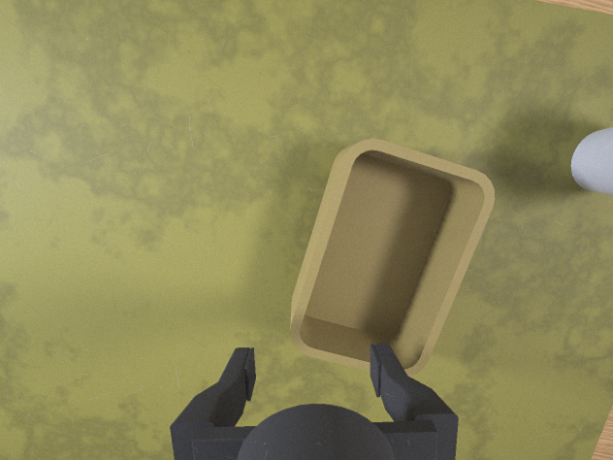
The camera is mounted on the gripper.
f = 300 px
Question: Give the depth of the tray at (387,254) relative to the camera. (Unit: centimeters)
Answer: 24.5

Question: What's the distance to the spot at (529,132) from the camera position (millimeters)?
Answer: 231

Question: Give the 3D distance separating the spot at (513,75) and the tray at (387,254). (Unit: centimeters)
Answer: 16.2

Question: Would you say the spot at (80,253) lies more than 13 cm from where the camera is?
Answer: yep

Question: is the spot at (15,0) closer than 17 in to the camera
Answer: yep

